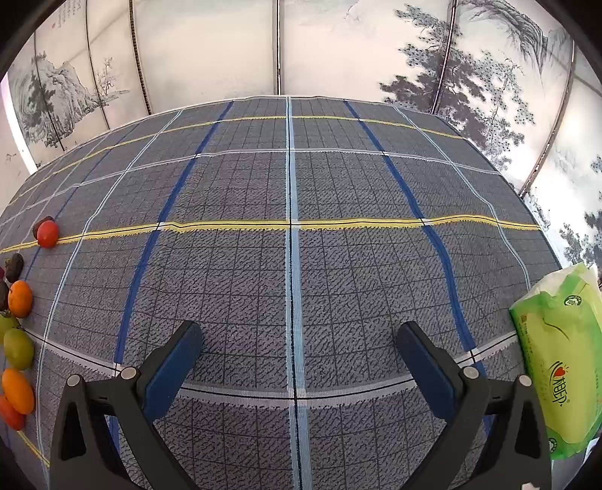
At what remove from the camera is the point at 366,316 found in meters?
0.119

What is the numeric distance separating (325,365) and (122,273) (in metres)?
0.149

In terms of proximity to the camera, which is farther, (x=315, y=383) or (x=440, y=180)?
(x=440, y=180)

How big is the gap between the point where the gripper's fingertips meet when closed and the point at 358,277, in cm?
4.1

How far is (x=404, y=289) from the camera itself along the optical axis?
129 millimetres

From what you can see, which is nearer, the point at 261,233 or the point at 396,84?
the point at 261,233

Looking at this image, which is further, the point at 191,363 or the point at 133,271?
the point at 133,271

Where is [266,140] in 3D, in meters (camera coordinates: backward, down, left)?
(-0.238, -0.131, 0.037)

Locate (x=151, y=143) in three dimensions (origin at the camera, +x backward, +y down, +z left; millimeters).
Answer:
(-257, -163, 217)

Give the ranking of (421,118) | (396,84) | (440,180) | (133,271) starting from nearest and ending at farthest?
1. (133,271)
2. (440,180)
3. (421,118)
4. (396,84)

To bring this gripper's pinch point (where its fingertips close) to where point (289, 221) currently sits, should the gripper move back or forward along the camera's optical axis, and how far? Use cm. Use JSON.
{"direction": "forward", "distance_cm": 3.1}

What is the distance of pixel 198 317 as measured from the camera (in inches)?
4.57

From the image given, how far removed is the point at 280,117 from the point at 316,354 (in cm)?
30.8

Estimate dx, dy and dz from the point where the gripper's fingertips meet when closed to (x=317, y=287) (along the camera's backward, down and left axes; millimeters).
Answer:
(0, -19, -9)

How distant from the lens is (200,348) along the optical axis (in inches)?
4.09

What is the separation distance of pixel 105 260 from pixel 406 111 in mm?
515

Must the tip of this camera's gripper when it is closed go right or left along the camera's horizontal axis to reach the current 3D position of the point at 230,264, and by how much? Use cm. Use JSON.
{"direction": "left", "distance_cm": 4.4}

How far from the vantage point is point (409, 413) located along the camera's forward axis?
3.38 inches

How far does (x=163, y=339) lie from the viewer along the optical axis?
0.350ft

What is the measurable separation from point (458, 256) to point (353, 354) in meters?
0.111

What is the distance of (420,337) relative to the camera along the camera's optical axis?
3.47 inches

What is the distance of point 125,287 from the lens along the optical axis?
0.407ft

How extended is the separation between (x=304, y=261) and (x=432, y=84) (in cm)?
69.9

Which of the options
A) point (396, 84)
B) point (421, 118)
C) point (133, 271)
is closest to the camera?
point (133, 271)

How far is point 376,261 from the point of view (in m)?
0.141

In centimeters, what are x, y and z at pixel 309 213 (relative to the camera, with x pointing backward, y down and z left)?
(-16.6, -3.1, -0.7)

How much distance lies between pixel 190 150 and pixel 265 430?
27.5cm
